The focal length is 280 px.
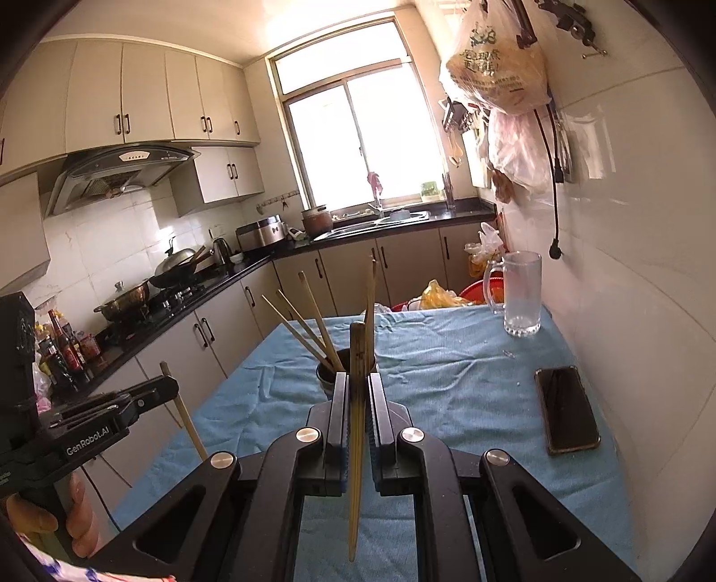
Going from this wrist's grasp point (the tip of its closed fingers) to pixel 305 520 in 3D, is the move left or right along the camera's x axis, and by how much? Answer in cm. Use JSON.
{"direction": "left", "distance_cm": 5.7}

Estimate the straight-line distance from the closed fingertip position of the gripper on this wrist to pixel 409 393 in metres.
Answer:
0.321

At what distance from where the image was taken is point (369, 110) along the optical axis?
5.705ft

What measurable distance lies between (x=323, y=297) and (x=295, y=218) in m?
0.832

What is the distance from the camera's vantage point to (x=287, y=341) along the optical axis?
0.685 metres

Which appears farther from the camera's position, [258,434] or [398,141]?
[398,141]

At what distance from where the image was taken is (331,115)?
1835 millimetres

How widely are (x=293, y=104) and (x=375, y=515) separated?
2.620m

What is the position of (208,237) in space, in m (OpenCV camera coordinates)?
(-1.136, -0.564, 1.892)

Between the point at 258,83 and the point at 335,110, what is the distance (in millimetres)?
785

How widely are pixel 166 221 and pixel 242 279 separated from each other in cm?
77.1

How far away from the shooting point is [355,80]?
1637 millimetres

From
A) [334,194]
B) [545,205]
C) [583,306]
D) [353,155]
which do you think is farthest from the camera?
[334,194]

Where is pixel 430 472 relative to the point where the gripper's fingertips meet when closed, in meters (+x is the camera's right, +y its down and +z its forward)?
(0.020, 0.007, -0.066)

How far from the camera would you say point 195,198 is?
1.509m

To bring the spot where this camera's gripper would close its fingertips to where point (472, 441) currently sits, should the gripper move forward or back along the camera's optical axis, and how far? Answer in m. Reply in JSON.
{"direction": "forward", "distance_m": 0.175}

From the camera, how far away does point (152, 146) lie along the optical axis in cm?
95.0

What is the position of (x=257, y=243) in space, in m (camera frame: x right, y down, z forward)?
(-0.643, -0.446, 1.744)

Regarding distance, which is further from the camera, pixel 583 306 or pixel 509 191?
pixel 509 191

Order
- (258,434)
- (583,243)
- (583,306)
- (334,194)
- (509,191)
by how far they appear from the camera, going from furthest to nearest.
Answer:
(334,194)
(509,191)
(583,306)
(583,243)
(258,434)

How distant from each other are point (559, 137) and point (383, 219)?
1.480m

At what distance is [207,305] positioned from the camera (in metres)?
1.243

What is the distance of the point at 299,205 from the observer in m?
2.140

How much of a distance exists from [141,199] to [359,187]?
1.652 metres

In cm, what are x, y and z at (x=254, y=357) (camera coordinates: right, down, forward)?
(-24.4, 12.1, 64.7)

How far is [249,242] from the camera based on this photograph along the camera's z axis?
1.768m

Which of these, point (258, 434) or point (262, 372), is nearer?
point (258, 434)
